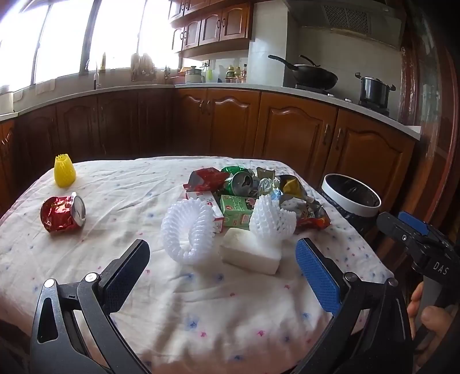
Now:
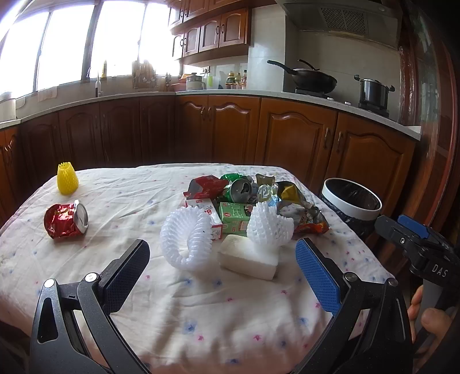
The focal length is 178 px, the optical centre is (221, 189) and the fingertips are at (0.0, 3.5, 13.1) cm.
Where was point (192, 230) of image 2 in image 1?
[194, 223]
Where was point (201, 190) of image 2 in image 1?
[201, 182]
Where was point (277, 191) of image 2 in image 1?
[278, 184]
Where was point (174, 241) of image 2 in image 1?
[175, 234]
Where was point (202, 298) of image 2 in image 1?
[204, 293]
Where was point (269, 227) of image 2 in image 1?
[273, 221]
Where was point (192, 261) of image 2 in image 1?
[194, 255]
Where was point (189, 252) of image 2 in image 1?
[191, 246]
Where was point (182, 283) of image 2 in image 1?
[184, 277]
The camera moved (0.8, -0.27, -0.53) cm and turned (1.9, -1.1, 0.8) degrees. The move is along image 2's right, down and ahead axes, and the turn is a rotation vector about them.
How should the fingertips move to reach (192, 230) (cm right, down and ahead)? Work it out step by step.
Match in image 1: (194, 223)
Lens distortion: small
Corrected for the turn = (194, 223) rotated by (-1.9, 1.1, -0.8) degrees = (198, 229)
Disparity in x = 198 - 192 = 6 px, too small to triangulate
Estimated depth: about 20.5 cm
Right of the camera: about -3.4 cm
Down from the camera: about 4.9 cm
From the fingertips = (right, down, depth) - fingertips = (-3.4, 4.9, 20.5) - (0.0, 3.5, 13.1) = (-3.4, 1.4, 7.4) cm
Would the fingertips close on that exact spot? no
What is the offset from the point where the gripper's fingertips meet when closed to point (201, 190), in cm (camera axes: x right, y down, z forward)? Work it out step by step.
Match in image 1: (201, 182)
Lens distortion: small
Corrected for the turn = (201, 182) rotated by (-1.9, 1.1, -0.8) degrees = (204, 188)
Disparity in x = 204 - 201 = 3 px, too small to triangulate
Estimated depth: about 31.9 cm
Right of the camera = (x - centre x) * depth / focal length = (201 - 221) * 31.9 / 178 = -3.6 cm
Down from the camera = (y - centre y) * depth / focal length = (190 - 189) * 31.9 / 178 = 0.2 cm
From the fingertips = (right, down, depth) - fingertips = (-3.6, 0.2, 31.9) - (0.0, 3.5, 13.1) = (-3.6, -3.3, 18.8) cm
Would the fingertips close on that exact spot? no
